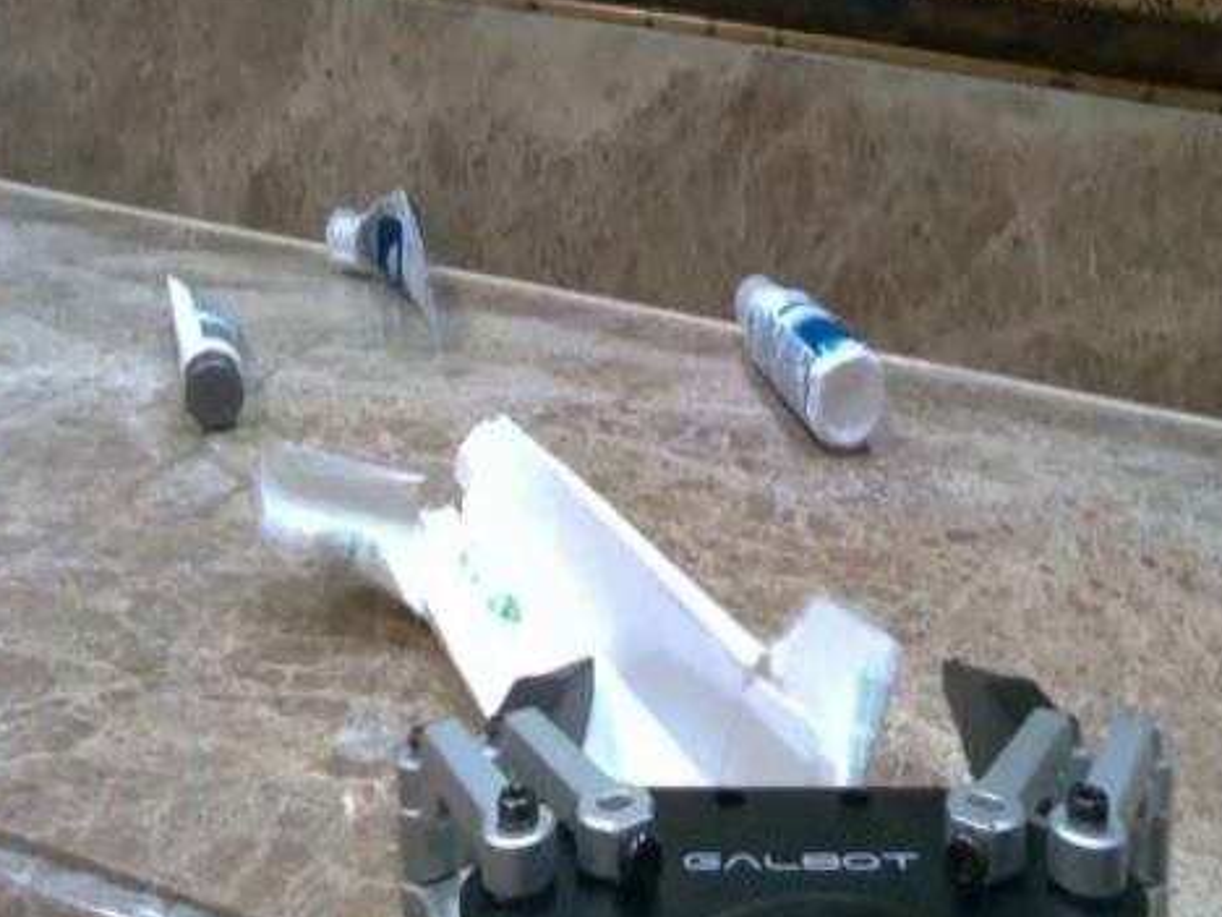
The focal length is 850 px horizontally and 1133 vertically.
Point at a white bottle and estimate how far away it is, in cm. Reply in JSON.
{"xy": [810, 361], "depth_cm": 38.1}
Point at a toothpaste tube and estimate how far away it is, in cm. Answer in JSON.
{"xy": [204, 351], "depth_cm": 34.5}
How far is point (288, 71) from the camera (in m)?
0.534
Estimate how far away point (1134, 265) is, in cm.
45.2
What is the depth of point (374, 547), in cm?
26.2
